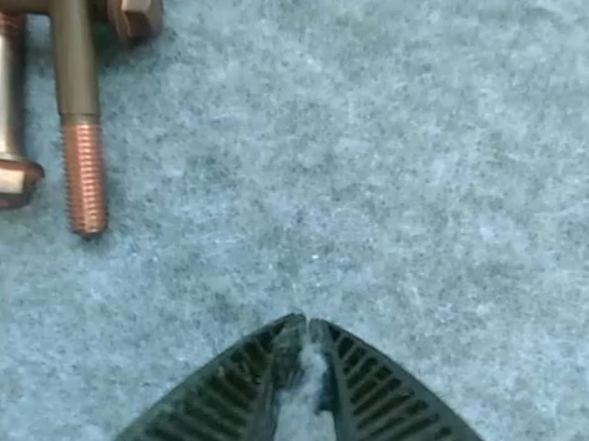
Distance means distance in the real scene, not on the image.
The estimated distance from pixel <190, 51> to pixel <127, 368> is eight centimetres.
The range from the camera to pixel <79, 118> is fourteen centimetres.
As the crow flies, pixel <214, 136> to pixel <79, 118> is three centimetres.
The distance from the camera to pixel <190, 51> is fifteen centimetres.
The image puts pixel <214, 136> at a depth of fifteen centimetres.
Pixel <33, 224> lies at a distance from pixel <587, 151> of about fourteen centimetres.
The distance between the camera and pixel <140, 373> comes out to fourteen centimetres.
